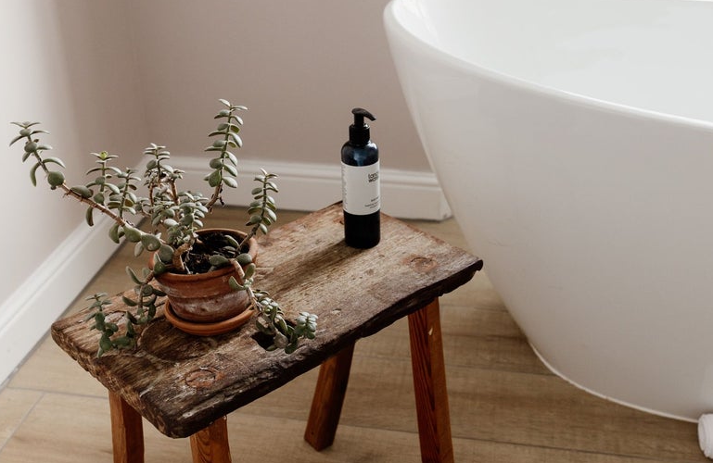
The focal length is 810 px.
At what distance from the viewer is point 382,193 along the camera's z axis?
2189 millimetres

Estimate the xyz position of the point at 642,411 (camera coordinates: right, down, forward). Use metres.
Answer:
(0.54, 0.34, 1.51)

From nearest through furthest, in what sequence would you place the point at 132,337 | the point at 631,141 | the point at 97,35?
the point at 132,337
the point at 631,141
the point at 97,35

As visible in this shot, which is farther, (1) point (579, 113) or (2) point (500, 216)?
(2) point (500, 216)

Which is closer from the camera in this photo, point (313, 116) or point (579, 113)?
point (579, 113)

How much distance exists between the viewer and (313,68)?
208 cm

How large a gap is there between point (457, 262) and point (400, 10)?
2.20ft

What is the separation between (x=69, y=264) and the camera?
6.06 ft

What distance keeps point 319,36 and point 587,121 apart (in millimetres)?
1039

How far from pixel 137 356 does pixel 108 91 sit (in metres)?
1.24

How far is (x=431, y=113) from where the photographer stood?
4.54ft

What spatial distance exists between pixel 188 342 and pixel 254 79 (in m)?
1.29

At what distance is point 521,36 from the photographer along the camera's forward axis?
6.16ft

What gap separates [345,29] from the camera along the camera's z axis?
79.6 inches

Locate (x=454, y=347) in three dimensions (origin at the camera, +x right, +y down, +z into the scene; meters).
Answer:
(0.21, 0.24, 1.69)

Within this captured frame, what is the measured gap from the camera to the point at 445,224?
85.6 inches

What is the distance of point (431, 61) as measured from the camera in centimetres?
132

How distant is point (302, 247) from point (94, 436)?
2.04 ft

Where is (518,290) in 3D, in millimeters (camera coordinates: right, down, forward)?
(300, 109, 1493)

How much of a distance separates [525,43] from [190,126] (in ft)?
3.03

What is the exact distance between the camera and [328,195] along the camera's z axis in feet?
7.29

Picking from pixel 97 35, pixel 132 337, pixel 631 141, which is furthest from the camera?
pixel 97 35

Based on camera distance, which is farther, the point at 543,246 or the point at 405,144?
the point at 405,144
